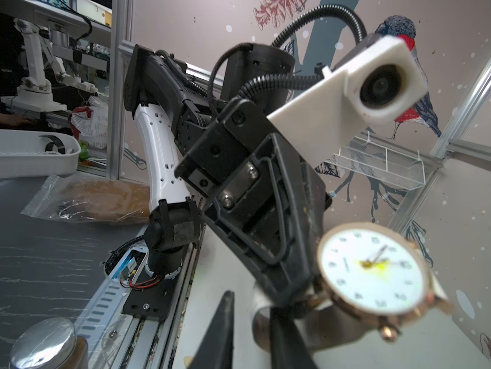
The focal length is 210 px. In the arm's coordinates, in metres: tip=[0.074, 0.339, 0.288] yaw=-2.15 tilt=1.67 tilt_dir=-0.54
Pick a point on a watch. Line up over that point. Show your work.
Watch: at (373, 270)
Spot straight below the gripper: (253, 300)
Error right in the picture: about 0.023 m
Error up in the picture: about -0.023 m (measured in the arm's xy plane; from this camera angle, the point appears above the landing spot)
Picture right, in the arm's axes = (cos(yaw), sin(yaw)) = (cos(-2.15), sin(-2.15)) = (-0.547, -0.837)
Picture up, in the arm's axes = (-sin(yaw), cos(yaw)) = (0.837, -0.547)
Move = error right * picture right + error up * picture up = 0.023 * (-0.547, -0.837) + (-0.023) * (0.837, -0.547) = (-0.032, -0.007) m
Goal = tip + move = (0.074, 0.339) + (-0.032, -0.007) = (0.042, 0.332) m
Distance to move = sqrt((-0.032)^2 + (-0.007)^2) = 0.033 m
Lined up to begin with (within 0.02 m)? 0.033 >= 0.02, so no
